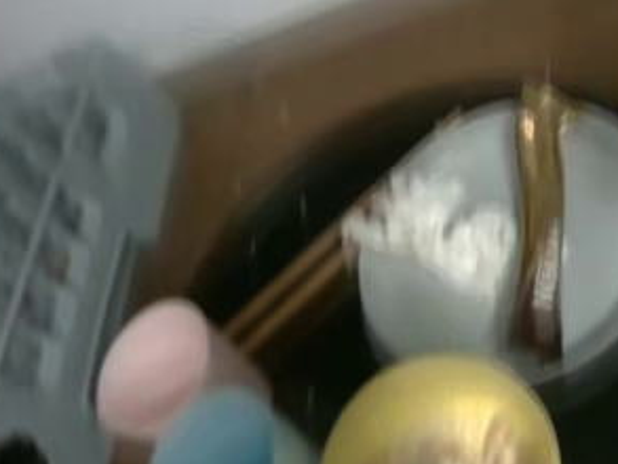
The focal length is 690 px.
Estimate how far from the lens point (410, 142) is. [metres] Just the number.

0.493

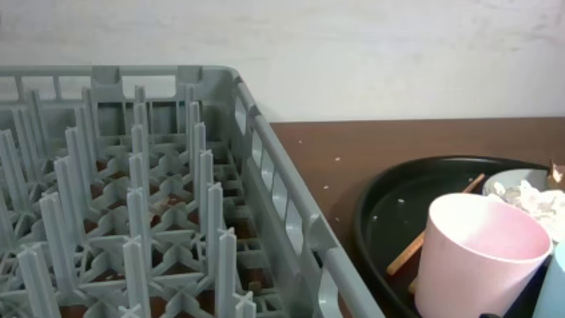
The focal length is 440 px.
Estimate how far from the lens point (354, 259) is. [metres] Just the number.

0.386

